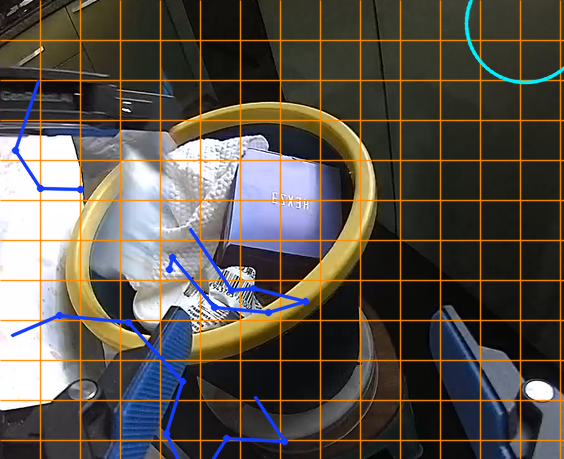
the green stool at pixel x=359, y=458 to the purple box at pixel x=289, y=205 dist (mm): 409
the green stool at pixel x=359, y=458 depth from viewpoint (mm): 470
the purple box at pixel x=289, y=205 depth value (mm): 261
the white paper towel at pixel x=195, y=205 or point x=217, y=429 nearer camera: white paper towel at pixel x=195, y=205
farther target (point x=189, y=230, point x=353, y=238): point x=189, y=230
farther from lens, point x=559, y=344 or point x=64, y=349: point x=559, y=344
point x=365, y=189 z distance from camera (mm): 232
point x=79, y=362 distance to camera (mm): 237
